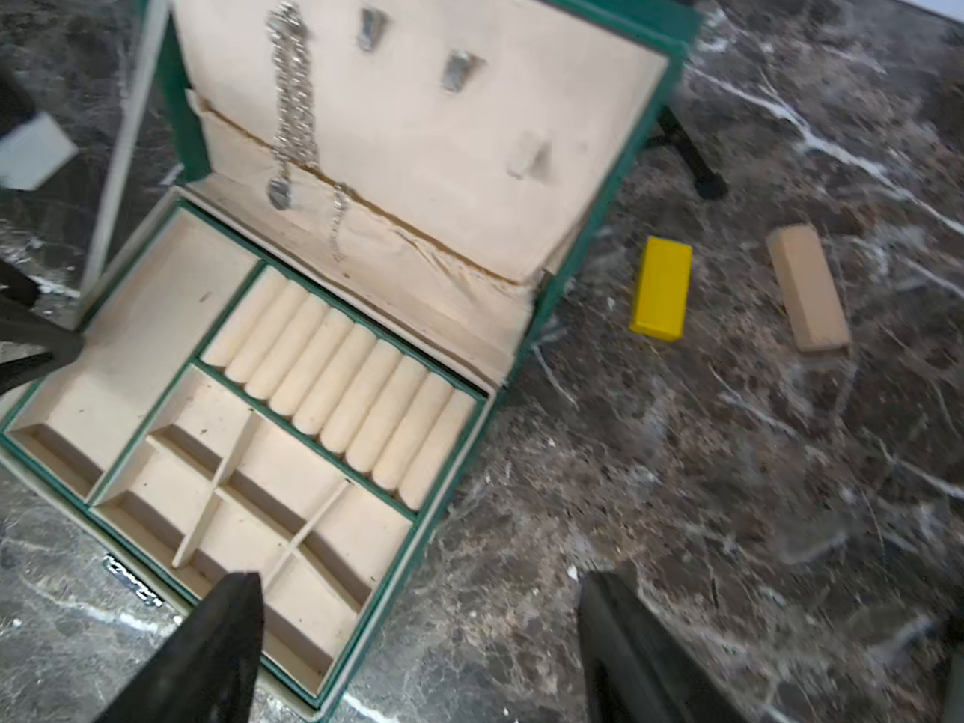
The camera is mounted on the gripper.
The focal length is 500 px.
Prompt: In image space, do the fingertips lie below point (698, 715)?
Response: no

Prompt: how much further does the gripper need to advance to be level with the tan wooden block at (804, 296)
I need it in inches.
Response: 9.0 in

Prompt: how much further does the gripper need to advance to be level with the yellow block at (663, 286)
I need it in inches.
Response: 9.2 in

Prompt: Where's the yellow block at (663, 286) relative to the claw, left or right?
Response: right

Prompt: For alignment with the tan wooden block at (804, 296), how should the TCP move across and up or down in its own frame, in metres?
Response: 0.247 m to the right and 0.050 m down

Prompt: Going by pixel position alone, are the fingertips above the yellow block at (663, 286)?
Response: no

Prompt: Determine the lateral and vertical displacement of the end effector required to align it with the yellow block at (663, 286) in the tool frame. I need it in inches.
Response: 6.3 in to the right and 1.9 in down

